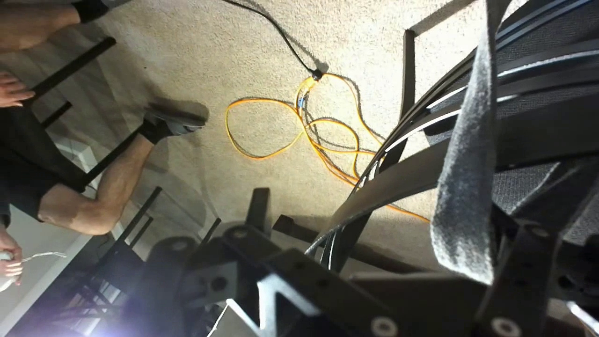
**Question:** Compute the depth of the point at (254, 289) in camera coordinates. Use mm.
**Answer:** 101 millimeters

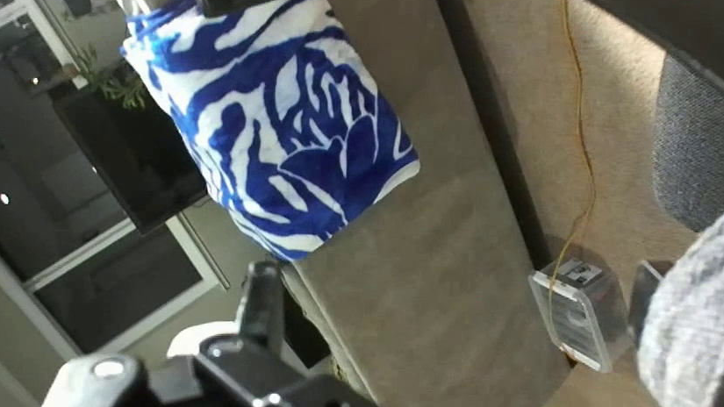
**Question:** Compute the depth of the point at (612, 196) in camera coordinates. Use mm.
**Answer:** 1707 millimeters

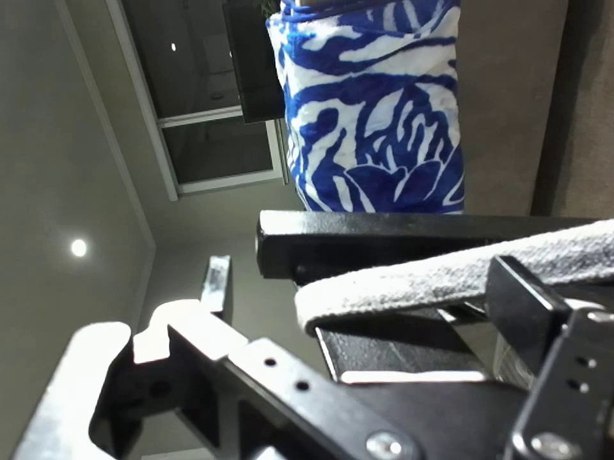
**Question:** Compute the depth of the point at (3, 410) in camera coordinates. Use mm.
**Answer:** 2271 millimeters

